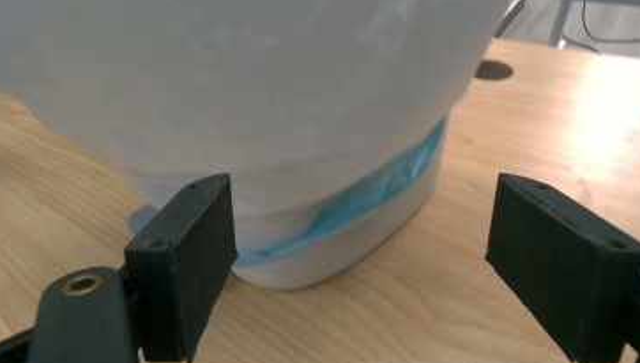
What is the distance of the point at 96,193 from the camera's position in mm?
311

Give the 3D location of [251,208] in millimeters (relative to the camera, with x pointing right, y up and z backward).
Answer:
(-27, -11, -157)

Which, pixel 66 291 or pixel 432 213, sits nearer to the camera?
pixel 66 291

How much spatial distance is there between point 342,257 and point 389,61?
0.133 meters

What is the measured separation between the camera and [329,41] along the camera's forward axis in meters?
0.102

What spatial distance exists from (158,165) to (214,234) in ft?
0.217

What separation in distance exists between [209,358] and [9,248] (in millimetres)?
183

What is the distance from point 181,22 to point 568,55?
446mm

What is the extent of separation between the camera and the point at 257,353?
0.201 metres

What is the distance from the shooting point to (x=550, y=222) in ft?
0.257

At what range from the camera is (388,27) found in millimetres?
103

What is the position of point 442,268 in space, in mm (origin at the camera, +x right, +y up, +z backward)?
(73, -51, -226)

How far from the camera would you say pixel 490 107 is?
0.345 metres

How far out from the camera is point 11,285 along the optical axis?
0.251 m

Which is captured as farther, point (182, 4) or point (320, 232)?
point (320, 232)

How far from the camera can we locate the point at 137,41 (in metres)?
0.100

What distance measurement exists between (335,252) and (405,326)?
0.054m

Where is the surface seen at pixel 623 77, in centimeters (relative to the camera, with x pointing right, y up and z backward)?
(29.4, 10.1, -36.2)

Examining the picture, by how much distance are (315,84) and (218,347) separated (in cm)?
15.9

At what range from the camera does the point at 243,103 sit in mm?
113

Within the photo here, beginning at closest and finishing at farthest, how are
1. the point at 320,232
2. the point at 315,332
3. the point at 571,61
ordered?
the point at 320,232 < the point at 315,332 < the point at 571,61

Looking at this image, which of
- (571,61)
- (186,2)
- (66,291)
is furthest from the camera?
(571,61)

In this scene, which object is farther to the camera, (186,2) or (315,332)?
(315,332)
